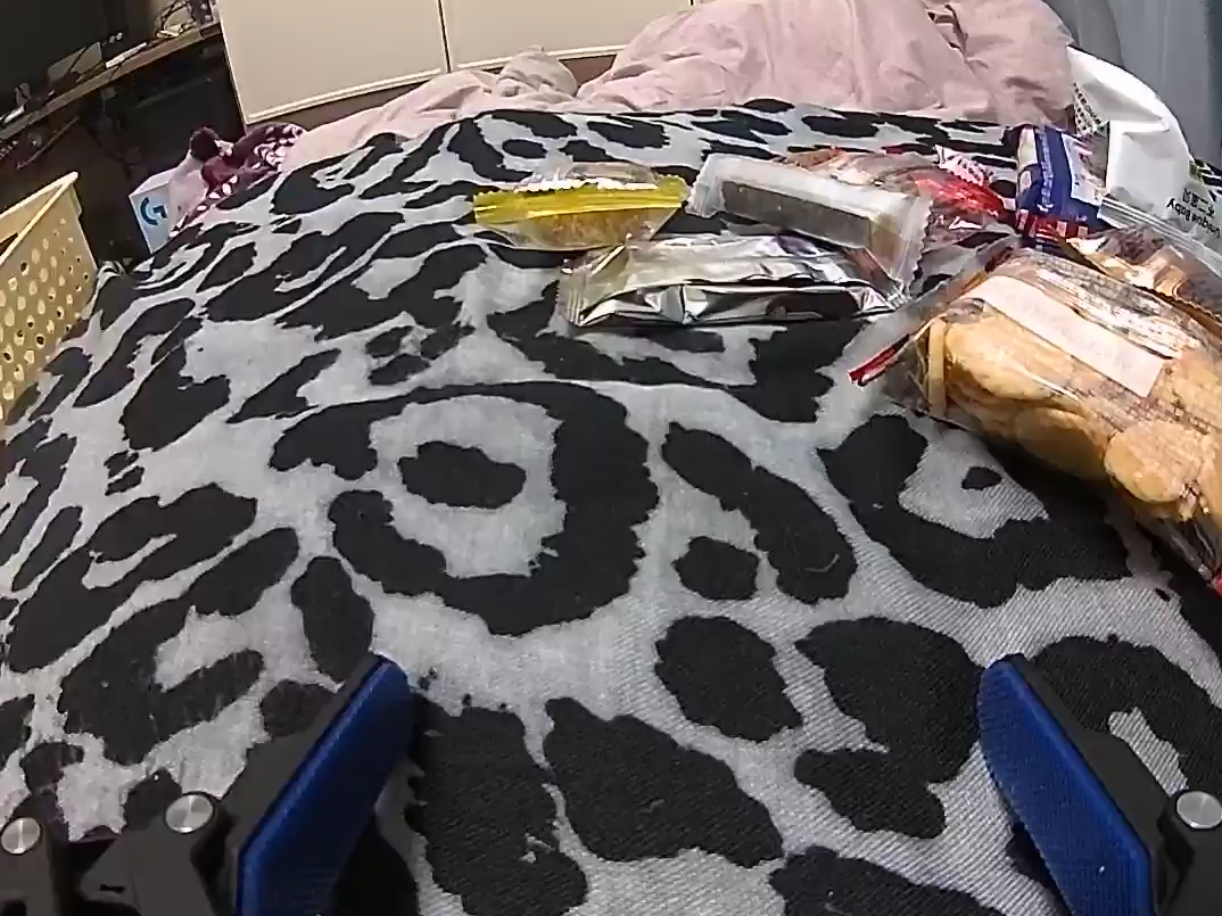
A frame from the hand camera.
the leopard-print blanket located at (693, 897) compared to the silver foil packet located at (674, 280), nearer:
leopard-print blanket
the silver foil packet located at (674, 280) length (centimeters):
10
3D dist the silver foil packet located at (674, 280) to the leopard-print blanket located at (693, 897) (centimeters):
15
